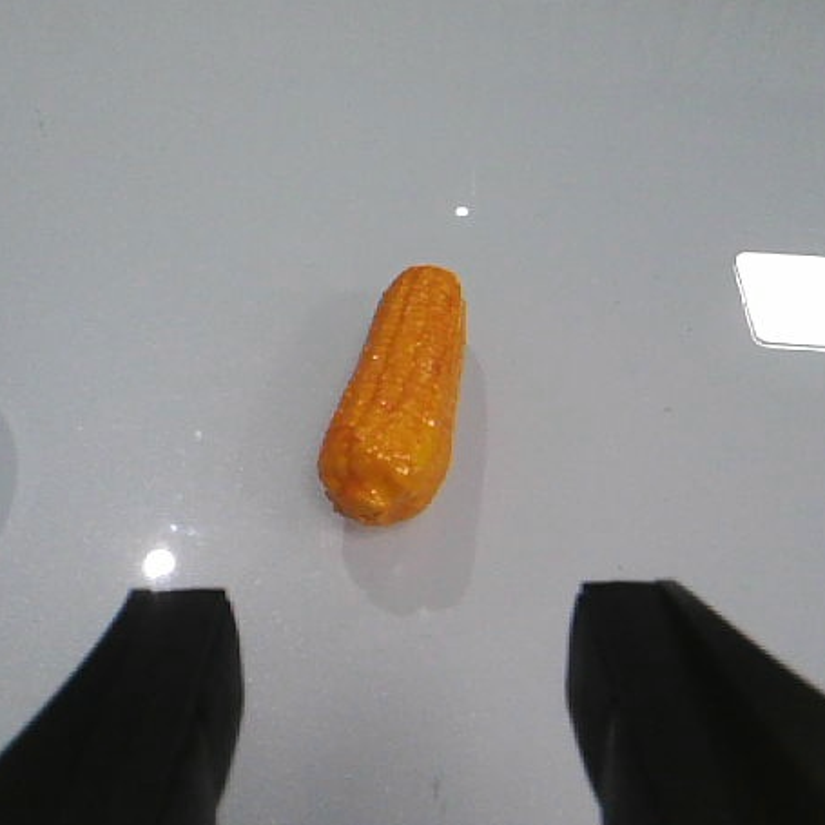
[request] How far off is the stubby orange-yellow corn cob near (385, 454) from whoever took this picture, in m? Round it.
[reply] 0.31
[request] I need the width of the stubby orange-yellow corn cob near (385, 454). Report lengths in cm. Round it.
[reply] 4
